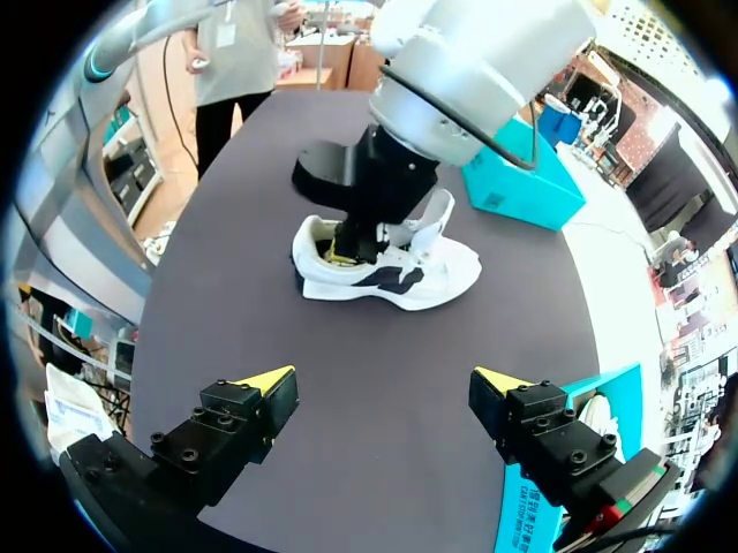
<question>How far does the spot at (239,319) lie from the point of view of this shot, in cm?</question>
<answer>31.5cm</answer>
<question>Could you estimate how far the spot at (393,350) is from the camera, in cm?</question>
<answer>34.2cm</answer>
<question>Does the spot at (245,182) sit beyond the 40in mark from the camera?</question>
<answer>no</answer>
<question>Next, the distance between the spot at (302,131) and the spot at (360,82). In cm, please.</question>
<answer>268.4cm</answer>
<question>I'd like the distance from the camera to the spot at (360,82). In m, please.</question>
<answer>2.235m</answer>
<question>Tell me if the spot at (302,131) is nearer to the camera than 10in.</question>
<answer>no</answer>
